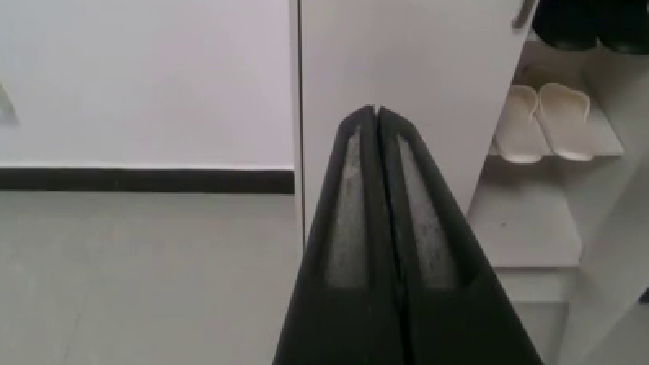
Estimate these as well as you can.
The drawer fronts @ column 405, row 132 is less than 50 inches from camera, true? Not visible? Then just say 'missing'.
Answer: missing
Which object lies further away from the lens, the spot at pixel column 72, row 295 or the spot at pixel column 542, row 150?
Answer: spot at pixel column 72, row 295
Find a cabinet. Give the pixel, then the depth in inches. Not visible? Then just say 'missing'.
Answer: column 424, row 13, 21.2 inches
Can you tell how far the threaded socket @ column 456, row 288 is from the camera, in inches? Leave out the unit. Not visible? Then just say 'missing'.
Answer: missing
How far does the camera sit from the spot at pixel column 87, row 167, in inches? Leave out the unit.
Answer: 45.1
